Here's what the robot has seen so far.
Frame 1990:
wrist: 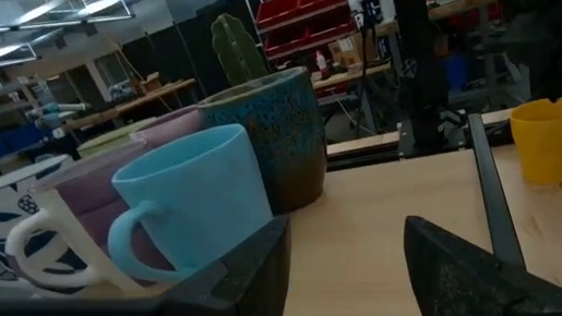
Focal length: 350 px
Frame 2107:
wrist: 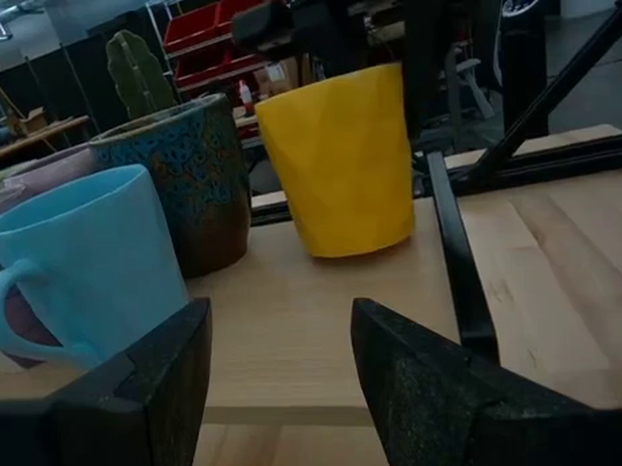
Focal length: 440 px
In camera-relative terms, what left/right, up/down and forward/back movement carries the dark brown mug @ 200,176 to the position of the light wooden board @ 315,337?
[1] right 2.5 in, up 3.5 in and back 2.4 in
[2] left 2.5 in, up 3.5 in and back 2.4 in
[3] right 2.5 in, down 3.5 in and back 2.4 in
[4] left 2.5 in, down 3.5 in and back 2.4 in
[3]
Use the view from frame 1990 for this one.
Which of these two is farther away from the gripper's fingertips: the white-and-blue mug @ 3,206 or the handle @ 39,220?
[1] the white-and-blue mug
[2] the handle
[1]
